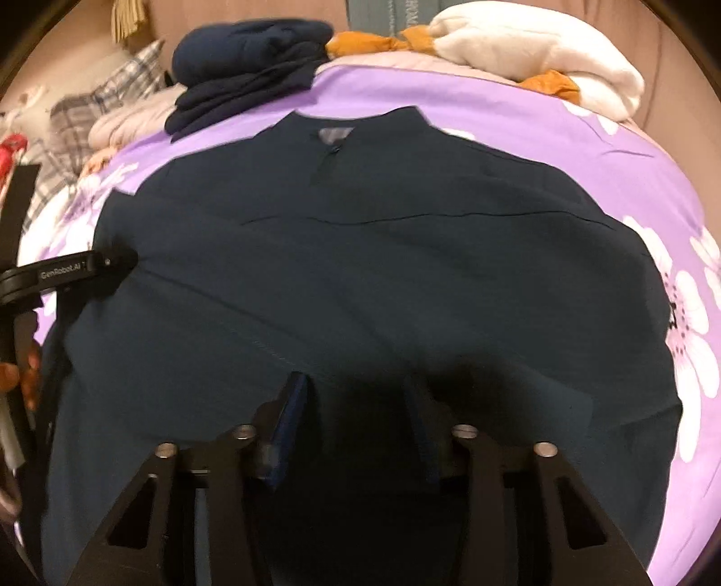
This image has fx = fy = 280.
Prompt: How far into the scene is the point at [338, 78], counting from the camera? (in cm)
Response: The camera is 33.9 cm from the point at [338, 78].

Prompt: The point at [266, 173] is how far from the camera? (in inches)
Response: It's roughly 8.5 in from the lens.

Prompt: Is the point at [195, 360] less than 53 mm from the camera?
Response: No

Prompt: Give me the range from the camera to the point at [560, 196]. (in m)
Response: That's 0.162 m.

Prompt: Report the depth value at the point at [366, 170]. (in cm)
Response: That's 20.4 cm.

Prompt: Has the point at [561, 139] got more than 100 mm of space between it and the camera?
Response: Yes

